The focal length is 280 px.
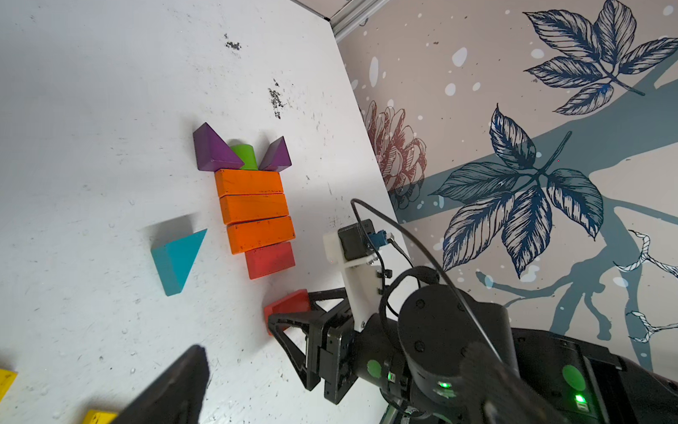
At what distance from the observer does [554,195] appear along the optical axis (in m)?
0.543

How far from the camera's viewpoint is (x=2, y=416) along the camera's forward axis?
0.565 ft

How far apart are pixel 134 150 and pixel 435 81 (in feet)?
1.932

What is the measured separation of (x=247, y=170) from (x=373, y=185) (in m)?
0.345

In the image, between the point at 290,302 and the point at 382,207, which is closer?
the point at 290,302

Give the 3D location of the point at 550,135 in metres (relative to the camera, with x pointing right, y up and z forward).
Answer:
(0.391, 0.134, 0.525)

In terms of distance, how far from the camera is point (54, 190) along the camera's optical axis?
20.9 centimetres

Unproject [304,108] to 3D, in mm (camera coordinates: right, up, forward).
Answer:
(-63, 173, 496)

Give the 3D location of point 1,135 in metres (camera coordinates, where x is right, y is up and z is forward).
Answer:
(-0.239, 0.051, 0.194)

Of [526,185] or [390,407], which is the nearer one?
[390,407]

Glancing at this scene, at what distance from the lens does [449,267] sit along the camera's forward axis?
69.4cm

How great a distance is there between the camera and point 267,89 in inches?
17.02

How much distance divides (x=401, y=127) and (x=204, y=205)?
20.63 inches

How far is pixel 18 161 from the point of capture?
0.650 ft

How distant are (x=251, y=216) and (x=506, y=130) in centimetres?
51.7

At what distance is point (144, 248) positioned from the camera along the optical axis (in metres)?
0.249

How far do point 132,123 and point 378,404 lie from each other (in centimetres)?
47.7

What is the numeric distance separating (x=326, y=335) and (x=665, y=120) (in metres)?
0.591

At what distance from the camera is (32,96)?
212 millimetres

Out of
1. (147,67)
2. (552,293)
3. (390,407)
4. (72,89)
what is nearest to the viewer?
(72,89)

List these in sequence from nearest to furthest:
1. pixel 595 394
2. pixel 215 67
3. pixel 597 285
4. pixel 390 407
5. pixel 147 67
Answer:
1. pixel 595 394
2. pixel 147 67
3. pixel 215 67
4. pixel 390 407
5. pixel 597 285

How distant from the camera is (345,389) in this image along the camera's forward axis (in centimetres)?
27.1
